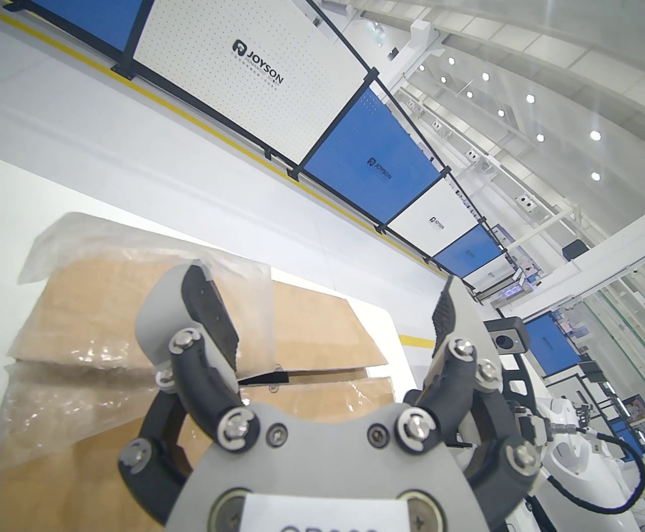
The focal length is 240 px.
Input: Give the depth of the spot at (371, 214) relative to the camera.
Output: Its depth is about 10.4 feet.
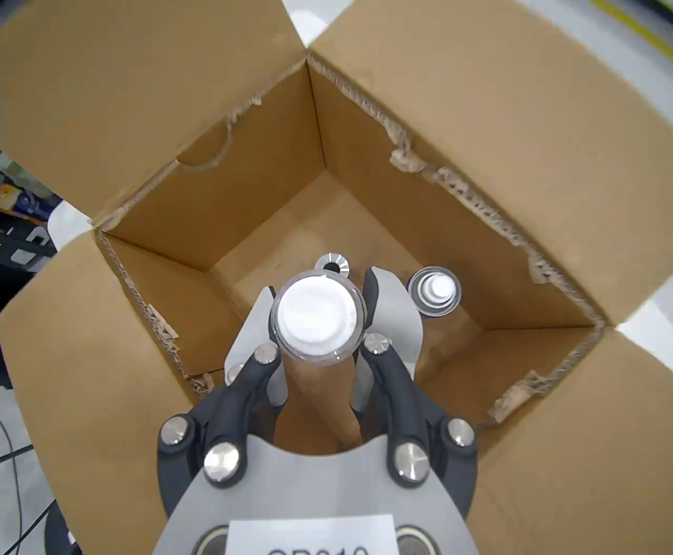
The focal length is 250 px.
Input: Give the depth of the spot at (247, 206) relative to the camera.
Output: Its depth is about 1.0 feet.
